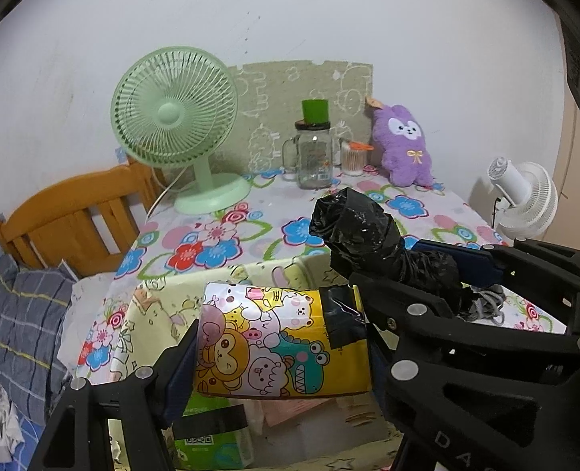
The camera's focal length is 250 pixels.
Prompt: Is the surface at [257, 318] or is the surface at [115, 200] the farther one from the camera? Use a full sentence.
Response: Given the surface at [257, 318] and the surface at [115, 200], the farther one from the lens is the surface at [115, 200].

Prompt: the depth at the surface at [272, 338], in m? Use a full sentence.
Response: Along the camera's viewing axis, the surface at [272, 338] is 0.094m out.

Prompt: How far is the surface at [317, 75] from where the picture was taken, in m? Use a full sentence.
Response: The estimated depth of the surface at [317, 75] from the camera is 0.496m.

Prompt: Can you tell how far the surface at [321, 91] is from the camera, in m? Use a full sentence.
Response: The camera is separated from the surface at [321, 91] by 0.520m.

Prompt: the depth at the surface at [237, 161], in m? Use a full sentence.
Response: In camera coordinates, the surface at [237, 161] has a depth of 0.598m.

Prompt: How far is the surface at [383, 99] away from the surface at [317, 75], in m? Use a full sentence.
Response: As the crow flies, the surface at [383, 99] to the surface at [317, 75] is 0.181m.

